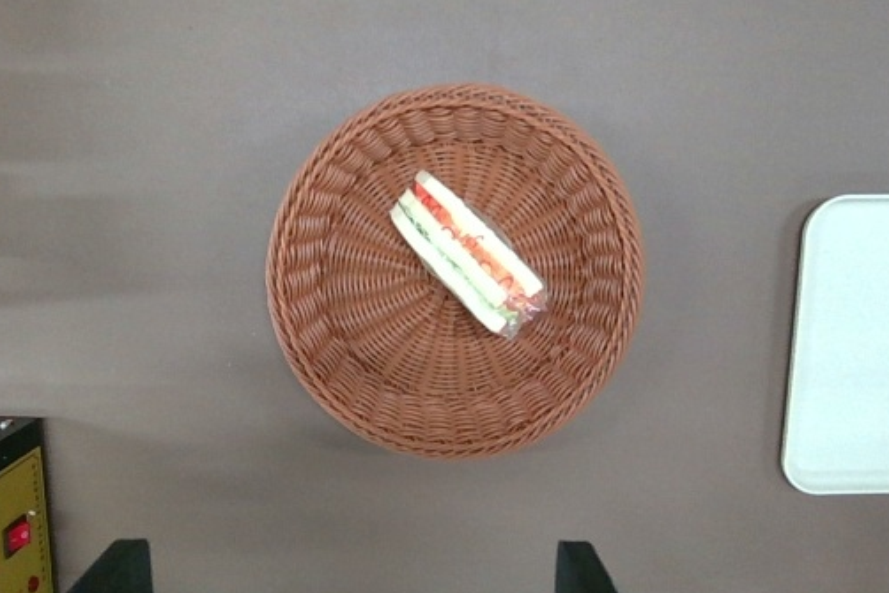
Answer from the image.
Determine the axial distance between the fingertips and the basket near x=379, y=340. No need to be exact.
43 centimetres.
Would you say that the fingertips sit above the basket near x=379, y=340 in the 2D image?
No.
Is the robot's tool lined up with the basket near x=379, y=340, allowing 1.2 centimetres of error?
No.
